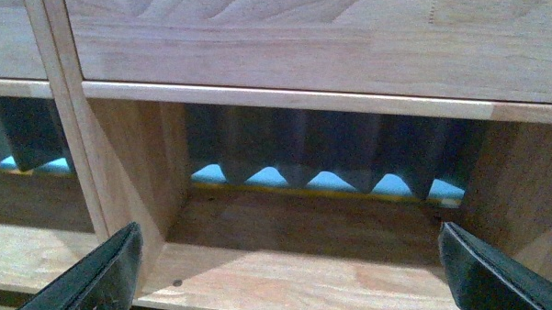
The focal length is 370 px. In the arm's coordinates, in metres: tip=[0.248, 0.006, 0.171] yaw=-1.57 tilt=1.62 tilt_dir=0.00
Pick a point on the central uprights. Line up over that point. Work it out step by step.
Central uprights: pixel (56, 86)
Going straight down, the gripper lands: below the picture
Gap right in the picture ≈ -0.219 m
Gap up in the picture ≈ 0.287 m
Picture right, in the arm's axes = (cos(yaw), sin(yaw)) = (cos(-1.57), sin(-1.57)) = (0.001, -1.000)
Picture up, in the arm's axes = (-sin(yaw), cos(yaw)) = (1.000, 0.001)
Move = gap right × picture right + gap up × picture up = -0.219 × (0.001, -1.000) + 0.287 × (1.000, 0.001) = (0.287, 0.219) m
Target = tip + move = (0.248, 0.006) + (0.287, 0.219) = (0.535, 0.225) m
Distance to move = √(0.287² + 0.219²) = 0.361 m
Lined up already (within 0.02 m)? 0.361 ≥ 0.02, so no
